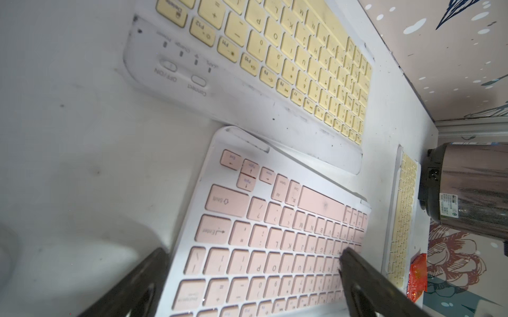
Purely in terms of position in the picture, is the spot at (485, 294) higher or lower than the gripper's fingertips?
In the picture, the spot at (485, 294) appears lower than the gripper's fingertips.
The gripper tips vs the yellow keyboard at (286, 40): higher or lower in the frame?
In the frame, the gripper tips appear lower than the yellow keyboard at (286, 40).
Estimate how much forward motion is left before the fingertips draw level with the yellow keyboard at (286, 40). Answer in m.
0.100 m along the approach axis.
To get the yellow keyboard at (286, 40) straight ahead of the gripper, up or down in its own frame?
You'd move up.
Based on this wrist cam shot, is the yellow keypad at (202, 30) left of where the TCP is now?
Yes
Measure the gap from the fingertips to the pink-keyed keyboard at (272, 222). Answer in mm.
About 48 mm from the pink-keyed keyboard at (272, 222).
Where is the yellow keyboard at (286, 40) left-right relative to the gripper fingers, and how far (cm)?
I'd say 2.6 cm to the right.
